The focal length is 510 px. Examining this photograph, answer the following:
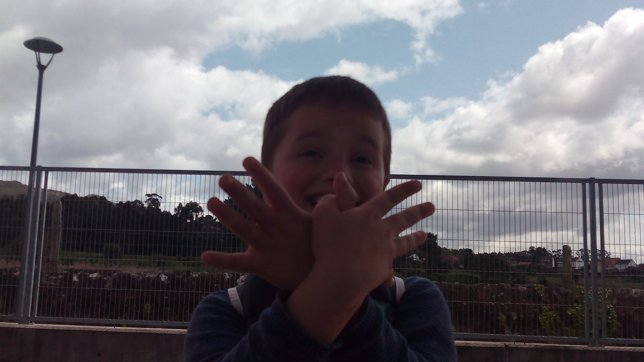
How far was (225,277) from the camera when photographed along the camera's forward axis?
476 centimetres

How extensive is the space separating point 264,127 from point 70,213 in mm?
4335

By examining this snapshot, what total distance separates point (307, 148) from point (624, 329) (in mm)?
4910

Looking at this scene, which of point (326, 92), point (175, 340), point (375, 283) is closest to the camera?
point (375, 283)

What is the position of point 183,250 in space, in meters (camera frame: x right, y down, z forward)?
(-1.38, 0.69, 4.94)

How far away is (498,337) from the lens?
15.9 feet

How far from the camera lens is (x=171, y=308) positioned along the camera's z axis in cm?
484

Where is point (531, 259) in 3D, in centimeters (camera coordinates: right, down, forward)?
(196, 74, 485)

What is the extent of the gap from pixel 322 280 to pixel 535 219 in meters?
4.65

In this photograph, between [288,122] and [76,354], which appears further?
[76,354]

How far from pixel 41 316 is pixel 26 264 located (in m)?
0.54

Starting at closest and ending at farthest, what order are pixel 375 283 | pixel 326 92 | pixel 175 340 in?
pixel 375 283, pixel 326 92, pixel 175 340

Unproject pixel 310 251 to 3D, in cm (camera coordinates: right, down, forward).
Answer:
(-2, 11, 80)

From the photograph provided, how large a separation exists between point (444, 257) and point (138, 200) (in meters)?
3.05

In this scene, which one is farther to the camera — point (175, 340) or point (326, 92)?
point (175, 340)

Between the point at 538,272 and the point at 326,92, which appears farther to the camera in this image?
the point at 538,272

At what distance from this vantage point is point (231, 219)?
0.78m

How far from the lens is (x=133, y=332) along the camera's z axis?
4575mm

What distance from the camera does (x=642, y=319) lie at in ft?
16.0

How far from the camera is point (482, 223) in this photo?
194 inches

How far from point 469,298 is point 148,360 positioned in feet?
10.0

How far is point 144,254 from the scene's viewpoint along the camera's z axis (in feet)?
16.2

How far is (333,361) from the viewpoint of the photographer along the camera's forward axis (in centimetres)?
87
